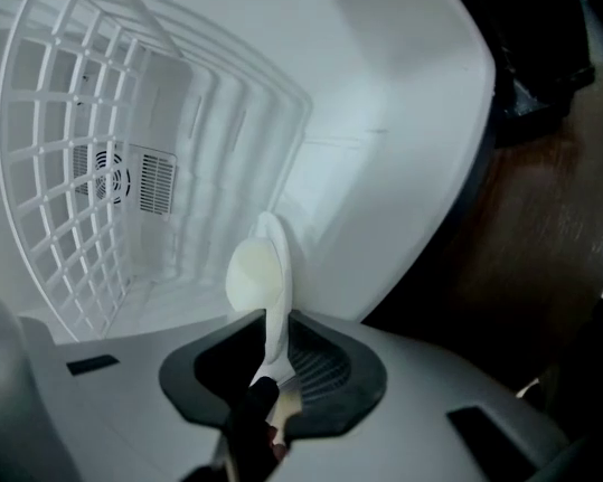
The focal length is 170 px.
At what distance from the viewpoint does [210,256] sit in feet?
0.893

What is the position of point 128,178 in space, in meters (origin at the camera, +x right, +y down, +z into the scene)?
(-0.238, -0.085, 0.153)

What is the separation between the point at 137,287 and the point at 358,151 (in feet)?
1.220

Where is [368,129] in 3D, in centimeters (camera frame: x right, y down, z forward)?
(4.4, -6.9, 9.1)

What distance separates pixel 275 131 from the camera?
195mm

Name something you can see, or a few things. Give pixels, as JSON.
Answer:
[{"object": "single plate", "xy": [274, 273]}]

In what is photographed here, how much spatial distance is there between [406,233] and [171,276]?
363mm

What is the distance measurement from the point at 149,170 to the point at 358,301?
287 millimetres

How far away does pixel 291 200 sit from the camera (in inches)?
7.00

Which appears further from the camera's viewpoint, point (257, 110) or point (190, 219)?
point (190, 219)

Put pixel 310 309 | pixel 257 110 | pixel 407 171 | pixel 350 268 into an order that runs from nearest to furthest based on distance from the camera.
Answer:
pixel 407 171 < pixel 350 268 < pixel 310 309 < pixel 257 110

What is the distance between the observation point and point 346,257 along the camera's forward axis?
9.6 cm

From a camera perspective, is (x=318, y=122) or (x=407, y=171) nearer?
(x=407, y=171)

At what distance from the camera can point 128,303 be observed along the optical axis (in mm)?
184

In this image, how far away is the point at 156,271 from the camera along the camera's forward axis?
25.1 cm

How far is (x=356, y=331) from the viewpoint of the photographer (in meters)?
0.081

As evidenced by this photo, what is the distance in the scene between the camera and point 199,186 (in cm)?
20.7

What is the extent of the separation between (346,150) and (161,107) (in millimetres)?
231
